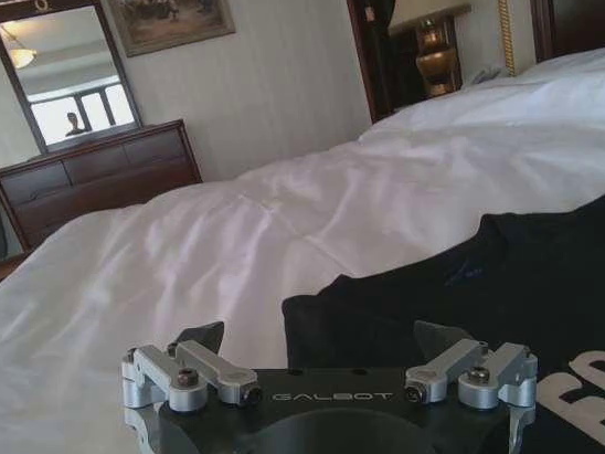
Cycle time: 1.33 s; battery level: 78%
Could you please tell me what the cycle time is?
The cycle time is 1.33 s.
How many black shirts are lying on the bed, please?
One
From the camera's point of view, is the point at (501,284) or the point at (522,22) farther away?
point at (522,22)
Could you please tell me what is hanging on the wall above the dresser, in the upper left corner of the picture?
A mirror
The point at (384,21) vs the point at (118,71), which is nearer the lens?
point at (118,71)
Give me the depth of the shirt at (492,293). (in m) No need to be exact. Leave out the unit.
0.3
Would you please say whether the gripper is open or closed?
Open
